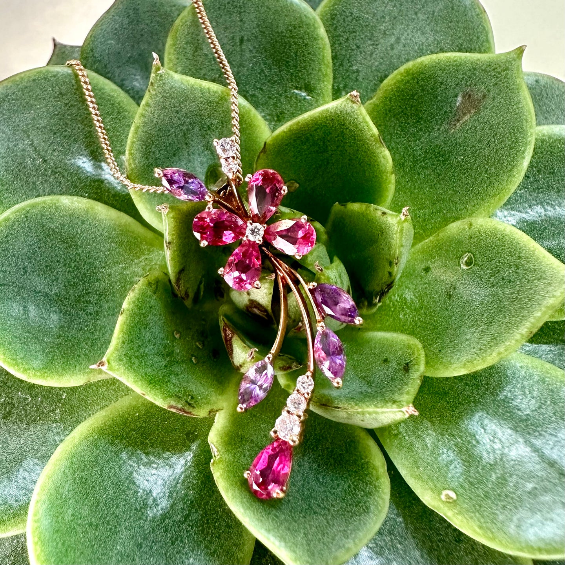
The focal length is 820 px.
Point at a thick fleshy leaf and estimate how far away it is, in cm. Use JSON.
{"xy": [454, 135], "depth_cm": 9.9}
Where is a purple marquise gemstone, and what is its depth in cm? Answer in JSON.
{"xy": [330, 355], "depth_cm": 9.0}
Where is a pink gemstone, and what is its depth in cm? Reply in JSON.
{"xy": [271, 471], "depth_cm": 8.8}
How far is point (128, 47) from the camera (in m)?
0.112
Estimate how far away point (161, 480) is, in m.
0.094
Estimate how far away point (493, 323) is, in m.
0.089
